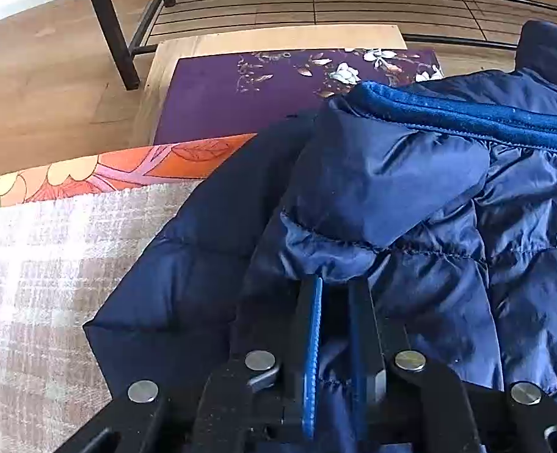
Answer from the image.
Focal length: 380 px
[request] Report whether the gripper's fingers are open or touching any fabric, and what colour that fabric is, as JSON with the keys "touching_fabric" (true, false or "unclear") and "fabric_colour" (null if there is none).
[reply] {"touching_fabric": "unclear", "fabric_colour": "navy blue"}
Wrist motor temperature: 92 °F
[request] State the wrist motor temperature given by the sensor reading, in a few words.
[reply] 92 °F
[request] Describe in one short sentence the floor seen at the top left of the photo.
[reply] It is a brown floor that looks like wood.
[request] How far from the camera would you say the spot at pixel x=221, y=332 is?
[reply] 13.3 cm
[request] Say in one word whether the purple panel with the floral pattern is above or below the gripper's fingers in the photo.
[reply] Above
